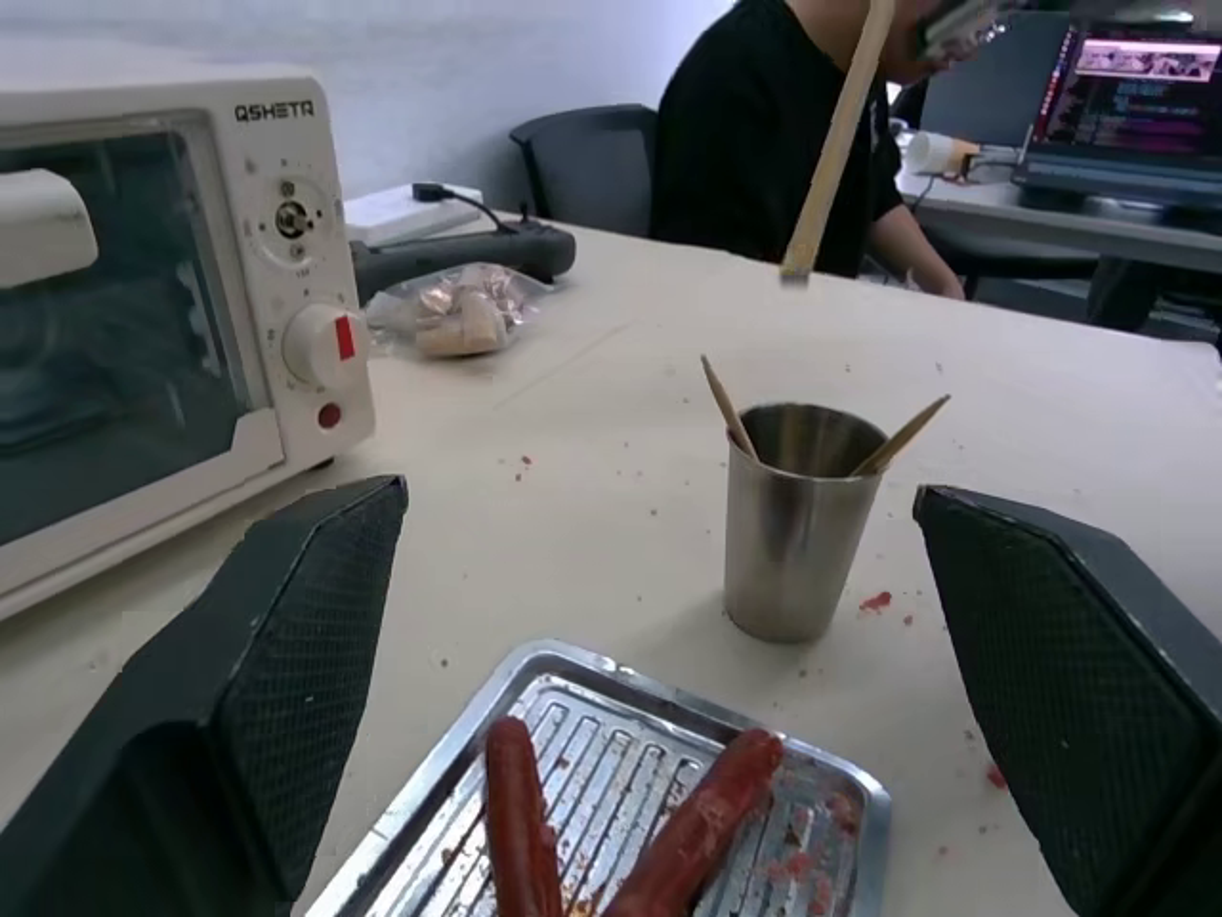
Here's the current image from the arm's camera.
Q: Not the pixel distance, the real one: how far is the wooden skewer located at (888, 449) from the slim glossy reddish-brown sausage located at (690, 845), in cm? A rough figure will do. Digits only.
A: 15
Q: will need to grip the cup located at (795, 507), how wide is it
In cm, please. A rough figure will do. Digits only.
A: 5
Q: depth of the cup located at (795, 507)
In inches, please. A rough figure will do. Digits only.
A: 11
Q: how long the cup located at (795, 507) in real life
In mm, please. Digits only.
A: 97
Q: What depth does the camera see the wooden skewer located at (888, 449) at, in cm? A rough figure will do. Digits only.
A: 27
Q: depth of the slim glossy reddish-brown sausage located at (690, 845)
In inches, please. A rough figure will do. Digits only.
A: 9
